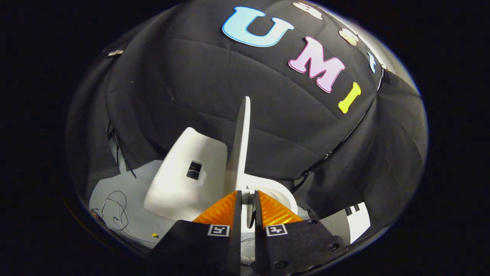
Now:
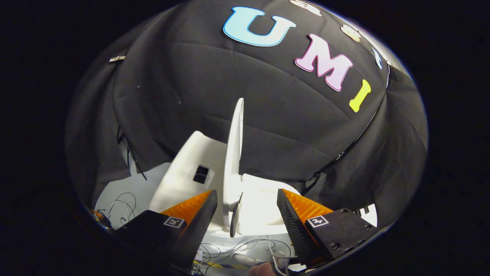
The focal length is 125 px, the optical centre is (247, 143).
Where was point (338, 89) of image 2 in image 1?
[328, 90]
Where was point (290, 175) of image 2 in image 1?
[278, 174]
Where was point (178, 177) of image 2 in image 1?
[171, 175]
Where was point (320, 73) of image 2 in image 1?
[312, 75]
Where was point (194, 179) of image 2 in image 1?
[187, 176]
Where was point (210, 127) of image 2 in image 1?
[202, 124]
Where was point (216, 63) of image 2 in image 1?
[211, 61]
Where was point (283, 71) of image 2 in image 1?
[276, 71]
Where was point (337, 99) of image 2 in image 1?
[326, 100]
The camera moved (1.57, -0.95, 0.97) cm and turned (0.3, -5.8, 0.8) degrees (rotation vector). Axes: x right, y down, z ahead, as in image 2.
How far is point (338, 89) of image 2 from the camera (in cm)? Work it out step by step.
Match in image 1: (328, 90)
Lens distortion: too large to triangulate
Estimated depth ~ 54.0 cm
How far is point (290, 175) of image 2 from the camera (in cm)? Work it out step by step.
Match in image 1: (278, 174)
Lens distortion: too large to triangulate
Estimated depth ~ 107.8 cm
